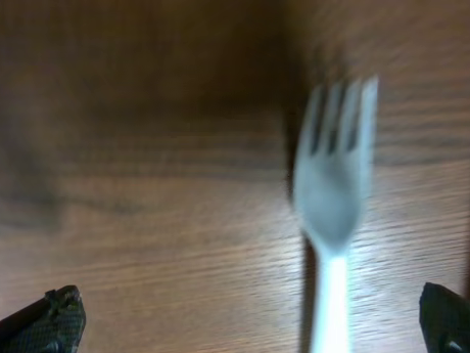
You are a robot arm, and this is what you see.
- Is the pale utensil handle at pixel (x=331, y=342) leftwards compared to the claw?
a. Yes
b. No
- b
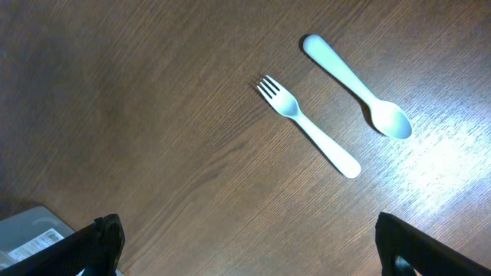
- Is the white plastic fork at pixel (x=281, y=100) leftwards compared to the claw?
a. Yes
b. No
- b
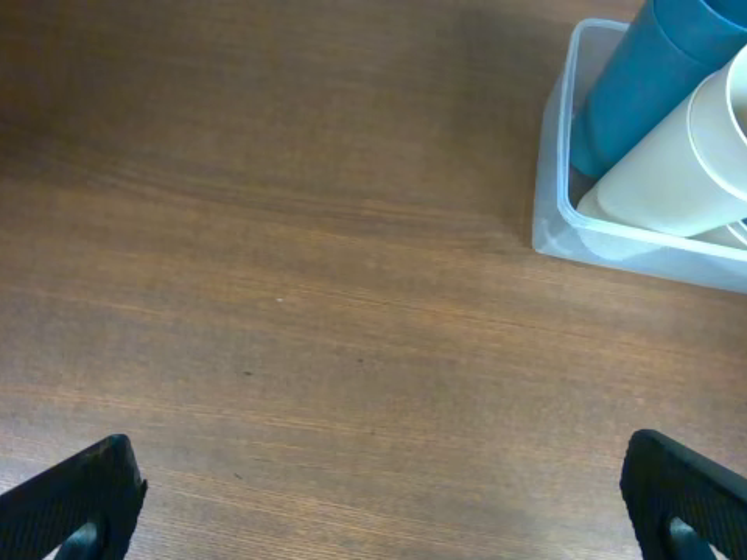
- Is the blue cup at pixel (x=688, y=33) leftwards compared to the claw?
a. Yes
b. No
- b
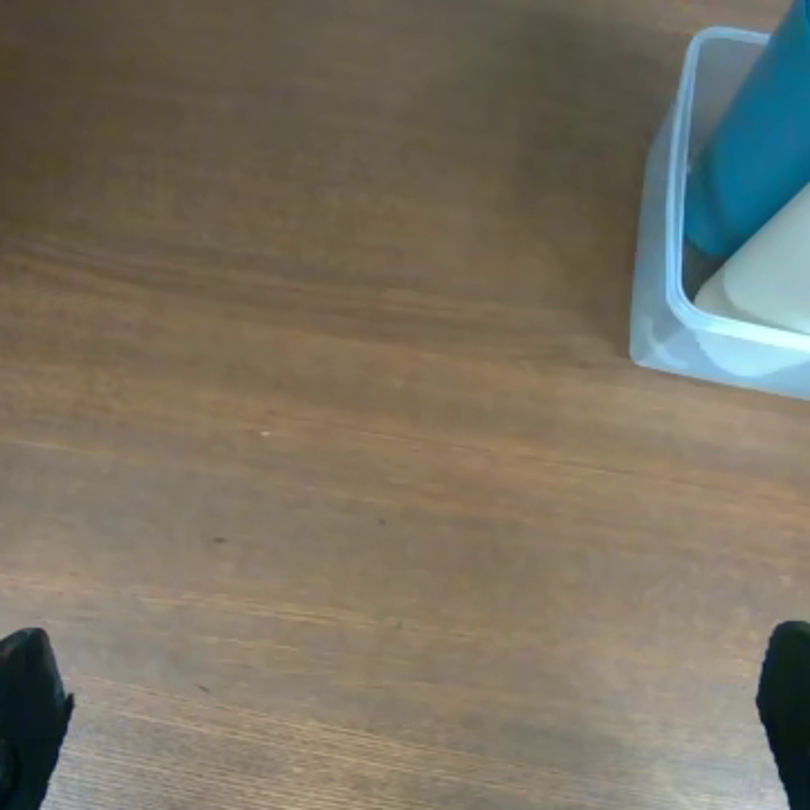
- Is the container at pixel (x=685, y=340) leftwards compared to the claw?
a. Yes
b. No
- b
